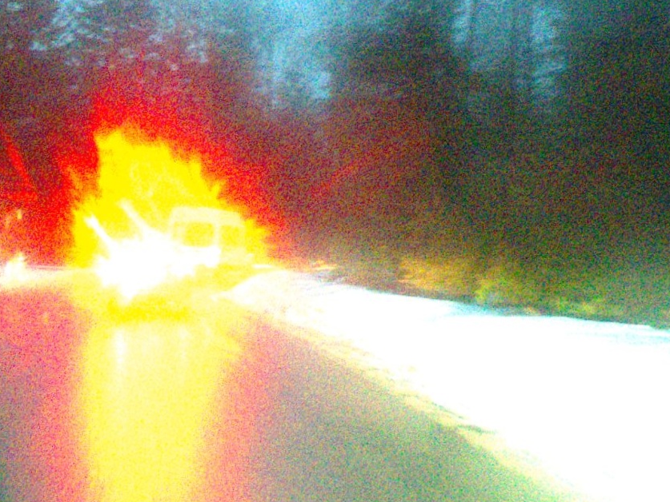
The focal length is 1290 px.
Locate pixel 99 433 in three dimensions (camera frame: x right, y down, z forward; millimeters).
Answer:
(-1857, 1376, 10285)

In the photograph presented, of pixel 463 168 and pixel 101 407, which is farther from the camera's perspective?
pixel 463 168

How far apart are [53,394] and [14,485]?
15.3 feet

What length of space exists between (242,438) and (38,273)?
3780 cm

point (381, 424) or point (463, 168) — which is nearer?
point (381, 424)

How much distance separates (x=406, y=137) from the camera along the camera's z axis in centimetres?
3323

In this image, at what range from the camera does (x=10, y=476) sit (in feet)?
27.5

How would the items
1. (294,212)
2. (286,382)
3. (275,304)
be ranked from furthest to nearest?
(294,212)
(275,304)
(286,382)

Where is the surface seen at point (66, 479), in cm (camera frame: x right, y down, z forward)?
(-169, 137, 822)

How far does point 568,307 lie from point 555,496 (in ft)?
37.0

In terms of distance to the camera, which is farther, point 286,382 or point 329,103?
point 329,103

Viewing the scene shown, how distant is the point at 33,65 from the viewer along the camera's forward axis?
7835 centimetres

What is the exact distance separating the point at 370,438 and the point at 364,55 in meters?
25.2

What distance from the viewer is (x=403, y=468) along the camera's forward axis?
8.72 m

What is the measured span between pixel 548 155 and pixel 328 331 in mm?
4455

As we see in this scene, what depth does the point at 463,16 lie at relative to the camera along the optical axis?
3463 cm

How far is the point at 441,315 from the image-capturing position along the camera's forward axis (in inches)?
747

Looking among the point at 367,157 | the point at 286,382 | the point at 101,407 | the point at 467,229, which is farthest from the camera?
the point at 367,157

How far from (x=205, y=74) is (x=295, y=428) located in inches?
2558

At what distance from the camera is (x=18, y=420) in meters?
10.9

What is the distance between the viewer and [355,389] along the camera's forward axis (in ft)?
43.2

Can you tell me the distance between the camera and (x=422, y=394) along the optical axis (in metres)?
12.3

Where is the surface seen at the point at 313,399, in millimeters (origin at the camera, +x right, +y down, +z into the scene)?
(-208, 1365, 12491)
